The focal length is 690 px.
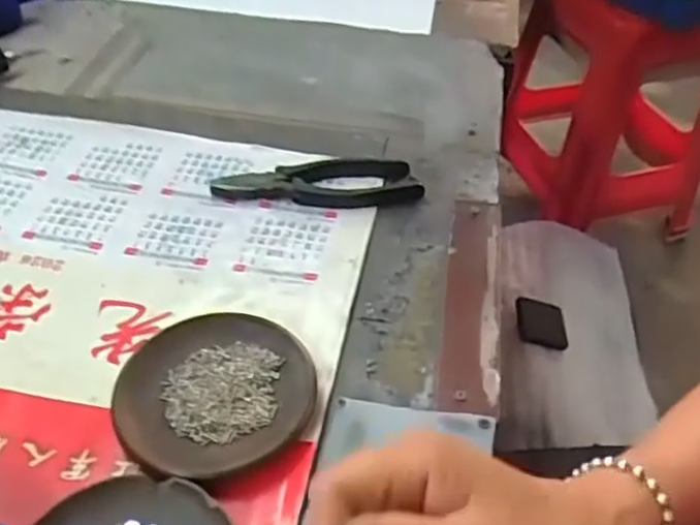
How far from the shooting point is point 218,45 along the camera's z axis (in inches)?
29.41

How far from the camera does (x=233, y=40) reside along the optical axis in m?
0.763

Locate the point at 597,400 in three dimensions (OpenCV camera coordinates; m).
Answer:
(0.427, 0.238, 1.193)

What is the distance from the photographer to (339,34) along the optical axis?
0.777 metres

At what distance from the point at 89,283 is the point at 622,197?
116.0cm

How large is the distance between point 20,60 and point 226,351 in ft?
1.437

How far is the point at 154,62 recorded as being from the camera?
72.6 centimetres

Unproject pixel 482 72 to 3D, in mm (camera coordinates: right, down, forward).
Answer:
(139, -199, 724)

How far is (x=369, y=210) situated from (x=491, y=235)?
9.7 cm

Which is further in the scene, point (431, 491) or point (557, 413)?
point (557, 413)

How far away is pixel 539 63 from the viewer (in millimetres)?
1712

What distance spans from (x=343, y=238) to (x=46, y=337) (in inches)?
8.48

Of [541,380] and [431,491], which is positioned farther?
[541,380]

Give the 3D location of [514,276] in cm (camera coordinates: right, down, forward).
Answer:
(29.4, 2.5, 123.4)

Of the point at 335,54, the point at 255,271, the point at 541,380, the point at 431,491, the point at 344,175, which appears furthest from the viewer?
the point at 541,380

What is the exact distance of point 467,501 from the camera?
0.845 ft

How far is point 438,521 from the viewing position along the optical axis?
24.4cm

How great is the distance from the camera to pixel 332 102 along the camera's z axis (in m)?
0.653

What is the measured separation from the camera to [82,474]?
1.244 ft

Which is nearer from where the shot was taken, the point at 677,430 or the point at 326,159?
the point at 677,430

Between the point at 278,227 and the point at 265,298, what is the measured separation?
0.242ft

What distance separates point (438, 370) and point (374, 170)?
0.203m

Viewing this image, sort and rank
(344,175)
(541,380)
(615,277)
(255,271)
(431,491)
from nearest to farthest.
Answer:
1. (431,491)
2. (255,271)
3. (344,175)
4. (541,380)
5. (615,277)
